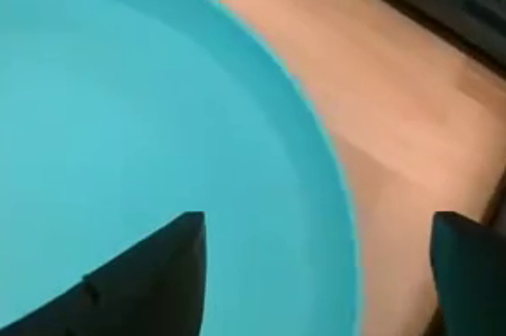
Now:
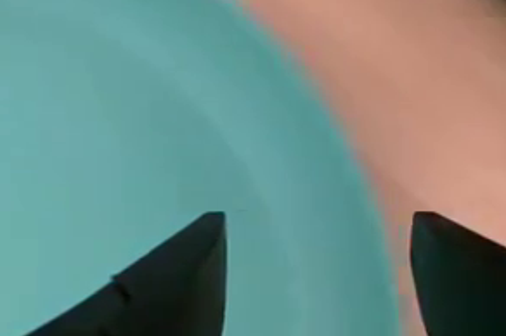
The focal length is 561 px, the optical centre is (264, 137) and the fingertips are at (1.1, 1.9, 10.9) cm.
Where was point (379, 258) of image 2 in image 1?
[348, 222]
